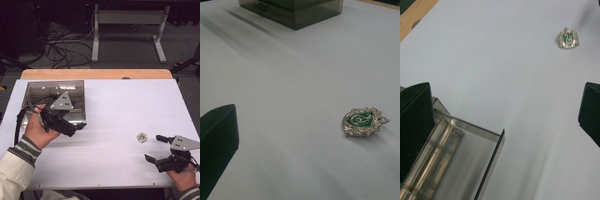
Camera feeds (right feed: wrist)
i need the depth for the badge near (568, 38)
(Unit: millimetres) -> Around 322 mm.
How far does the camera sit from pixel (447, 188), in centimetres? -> Around 23.3 cm.
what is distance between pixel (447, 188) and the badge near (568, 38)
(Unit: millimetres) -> Around 307 mm.
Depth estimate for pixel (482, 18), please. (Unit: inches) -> Around 15.7 in.
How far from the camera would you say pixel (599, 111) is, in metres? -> Around 0.085 m.
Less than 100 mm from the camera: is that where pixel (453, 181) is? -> No.
